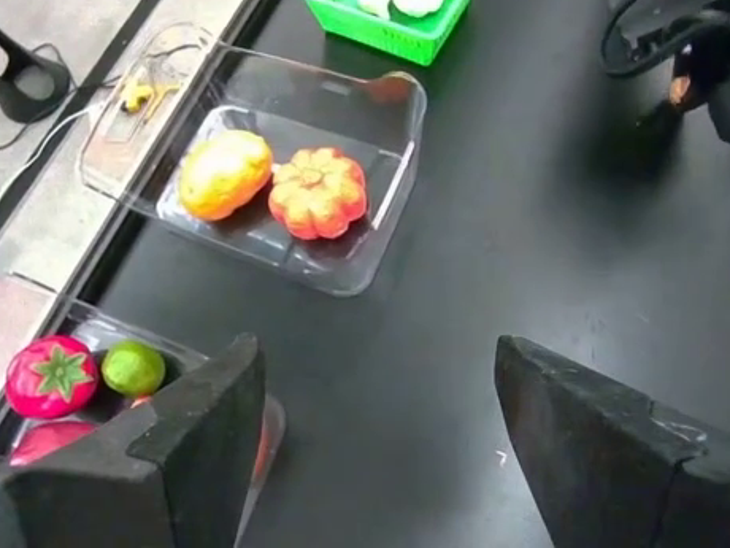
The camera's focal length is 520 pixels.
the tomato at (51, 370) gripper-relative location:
23.9 cm left, 16.2 cm down, 25.9 cm forward.
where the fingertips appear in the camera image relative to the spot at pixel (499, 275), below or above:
Below.
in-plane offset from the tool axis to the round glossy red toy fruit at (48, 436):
23.4 cm left, 20.2 cm down.
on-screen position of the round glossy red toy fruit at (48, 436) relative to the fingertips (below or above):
Below.
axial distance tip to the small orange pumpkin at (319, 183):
31.9 cm.
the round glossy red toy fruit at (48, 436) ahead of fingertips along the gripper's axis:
23.0 cm.
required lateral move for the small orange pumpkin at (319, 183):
Left.
